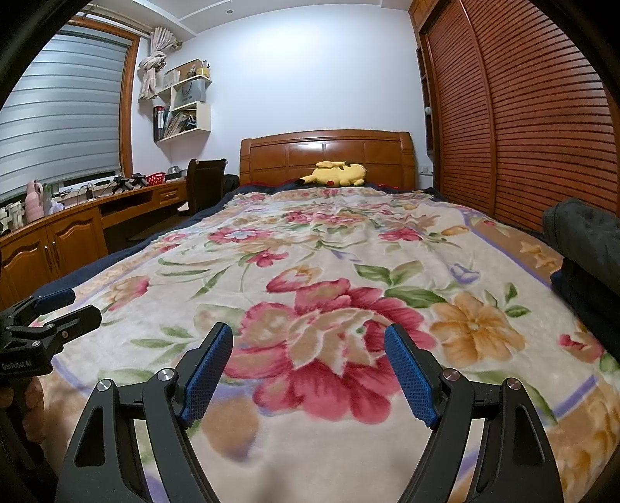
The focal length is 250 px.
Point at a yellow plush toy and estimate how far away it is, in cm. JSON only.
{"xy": [330, 173], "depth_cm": 160.1}
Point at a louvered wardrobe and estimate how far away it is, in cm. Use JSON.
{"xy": [485, 133], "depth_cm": 76.8}
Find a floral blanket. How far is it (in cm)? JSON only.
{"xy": [309, 273], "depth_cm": 45.8}
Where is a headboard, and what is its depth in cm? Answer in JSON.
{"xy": [274, 159], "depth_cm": 179.7}
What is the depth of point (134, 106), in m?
1.32
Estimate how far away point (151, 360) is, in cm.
23.0
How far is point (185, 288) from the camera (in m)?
0.42
